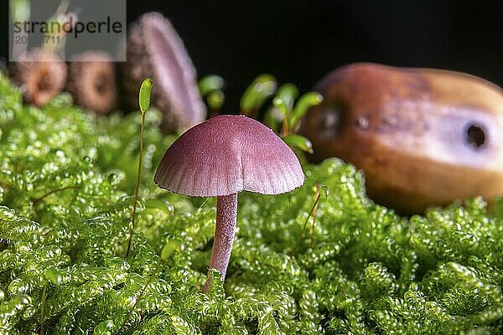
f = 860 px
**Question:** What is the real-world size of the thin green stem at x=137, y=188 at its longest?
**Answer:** 15 millimeters

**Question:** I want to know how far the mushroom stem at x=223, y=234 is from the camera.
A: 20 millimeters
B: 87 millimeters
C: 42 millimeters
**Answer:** B

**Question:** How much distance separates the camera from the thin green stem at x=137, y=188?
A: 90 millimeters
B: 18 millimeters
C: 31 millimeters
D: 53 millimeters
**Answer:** A

